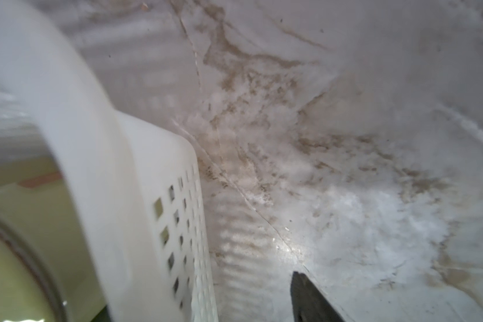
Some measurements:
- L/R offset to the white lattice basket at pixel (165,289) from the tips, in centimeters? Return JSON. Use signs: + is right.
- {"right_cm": -2.3}
